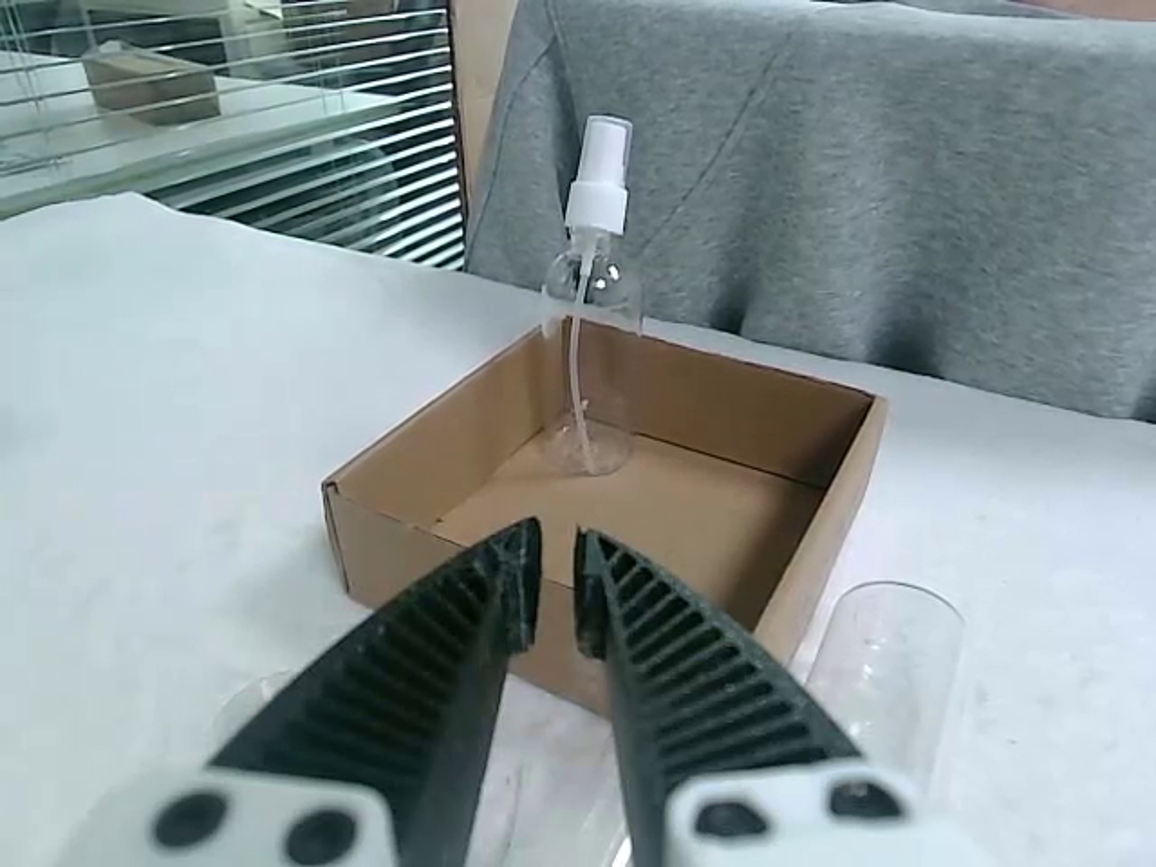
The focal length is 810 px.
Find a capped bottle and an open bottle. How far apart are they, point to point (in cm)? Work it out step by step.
Capped bottle: pixel (589, 344), depth: about 34.5 cm
Open bottle: pixel (884, 669), depth: about 28.1 cm
Difference across the image: about 15.7 cm
Depth difference = 34.5 - 28.1 = 6.4 cm
Distance = sqrt(difference across the image^2 + depth difference^2) = sqrt(15.7^2 + 6.4^2) = 17.0 cm
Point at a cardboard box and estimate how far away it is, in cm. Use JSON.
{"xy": [389, 540], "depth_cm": 26.6}
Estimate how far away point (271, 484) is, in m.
0.363
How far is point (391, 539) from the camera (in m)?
0.265
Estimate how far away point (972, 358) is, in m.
0.447
